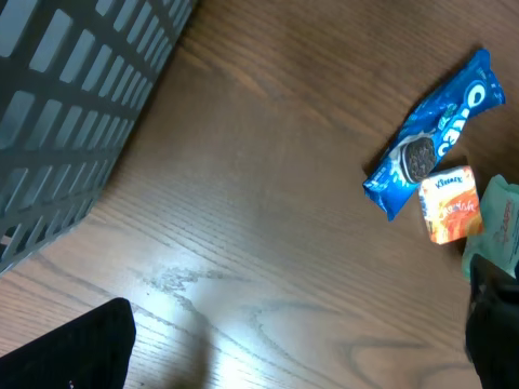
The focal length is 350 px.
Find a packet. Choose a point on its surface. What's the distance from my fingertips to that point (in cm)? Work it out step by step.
Where the fingertips would meet: at (294, 319), depth ~ 9.5 cm
Packet: at (470, 93), depth ~ 33.8 cm
Ahead = object depth - fingertip depth = 33.8 - 9.5 = 24.3 cm
Right of the fingertips ~ 16.8 cm
Down from the fingertips ~ -13.3 cm
Distance = sqrt(ahead**2 + right**2 + down**2) = sqrt(24.3**2 + 16.8**2 + (-13.3)**2) = 32.4 cm
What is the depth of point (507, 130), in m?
0.39
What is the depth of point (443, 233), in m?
0.36
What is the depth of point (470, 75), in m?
0.34
